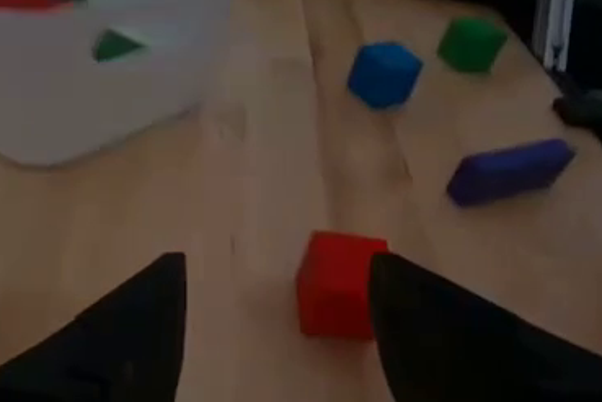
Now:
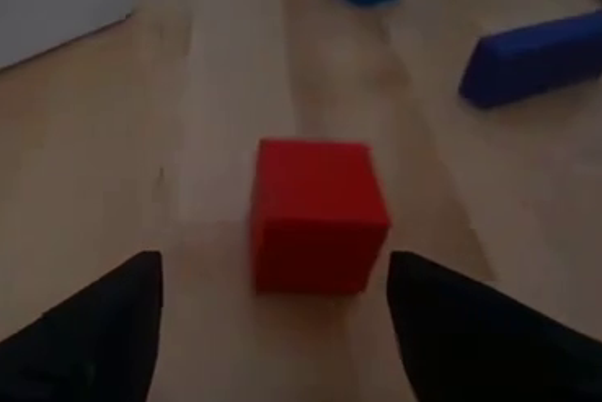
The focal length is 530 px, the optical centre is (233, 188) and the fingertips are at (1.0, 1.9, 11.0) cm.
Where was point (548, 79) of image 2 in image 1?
[512, 190]
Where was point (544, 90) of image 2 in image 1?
[508, 196]
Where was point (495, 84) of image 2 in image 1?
[473, 190]
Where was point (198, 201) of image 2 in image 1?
[261, 265]
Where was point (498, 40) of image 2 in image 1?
[476, 160]
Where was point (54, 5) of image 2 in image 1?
[151, 103]
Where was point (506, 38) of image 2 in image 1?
[482, 159]
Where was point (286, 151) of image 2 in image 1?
[331, 239]
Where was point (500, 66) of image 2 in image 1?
[477, 178]
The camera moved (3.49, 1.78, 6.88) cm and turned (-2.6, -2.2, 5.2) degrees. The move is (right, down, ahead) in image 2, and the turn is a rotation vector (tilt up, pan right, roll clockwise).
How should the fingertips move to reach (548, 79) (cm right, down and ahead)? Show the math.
Match in image 1: (512, 190)
Lens distortion: small
With the camera's turn undone = (512, 190) rotated by (2.6, 2.2, -5.2) degrees = (537, 139)
Parallax in y = 139 - 79 = 60 px
Pixels from centre = 139 - 188 = -49 px
Depth = (focal length * move down - pixels from centre * move ahead) / parallax = (530 * 1.78 - (-49) * 6.88) / 60 = (943.4 - (-337.12)) / 60 = 1280.52 / 60 = 21.3 cm
Right of the camera = (x - centre x) * depth / focal length = (548 - 233) * 21.3 / 530 = 12.7 cm
Down from the camera = (y - centre y) * depth / focal length = (79 - 188) * 21.3 / 530 = -4.4 cm
From the fingertips = (right, down, depth) - fingertips = (12.7, -4.4, 21.3) - (1.0, 1.9, 11.0) = (11.7, -6.3, 10.3) cm
Between the fingers? no
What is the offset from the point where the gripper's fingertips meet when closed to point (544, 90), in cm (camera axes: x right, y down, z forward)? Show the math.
Match in image 1: (508, 196)
Lens distortion: small
With the camera's turn undone = (508, 196) rotated by (2.6, 2.2, -5.2) degrees = (533, 145)
Parallax in y = 145 - 90 = 55 px
Pixels from centre = 145 - 188 = -43 px
Depth = (focal length * move down - pixels from centre * move ahead) / parallax = (530 * 1.78 - (-43) * 6.88) / 55 = (943.4 - (-295.84)) / 55 = 1239.24 / 55 = 22.5 cm
Right of the camera = (x - centre x) * depth / focal length = (544 - 233) * 22.5 / 530 = 13.2 cm
Down from the camera = (y - centre y) * depth / focal length = (90 - 188) * 22.5 / 530 = -4.2 cm
From the fingertips = (right, down, depth) - fingertips = (13.2, -4.2, 22.5) - (1.0, 1.9, 11.0) = (12.2, -6.1, 11.5) cm
Between the fingers? no
